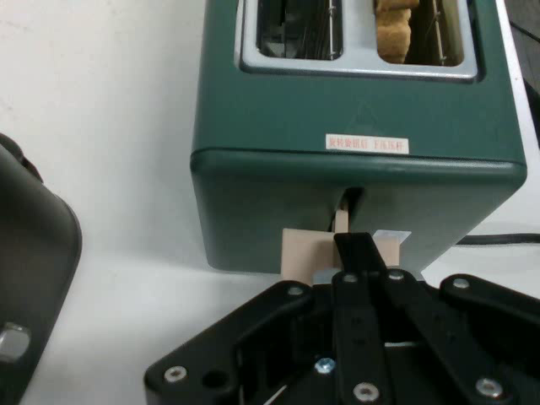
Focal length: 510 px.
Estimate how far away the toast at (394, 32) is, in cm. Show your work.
Physical size ≈ 1.3 cm
Edge pixels: (376, 32), (410, 32)
Size in the image = 410 - 376 = 34 px
Distance from the camera = focal length · physical size / size in the image = 510 · 1.3 / 34 = 19.5 cm
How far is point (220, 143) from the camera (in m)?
0.185
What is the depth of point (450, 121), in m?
0.193
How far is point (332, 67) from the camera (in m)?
0.198
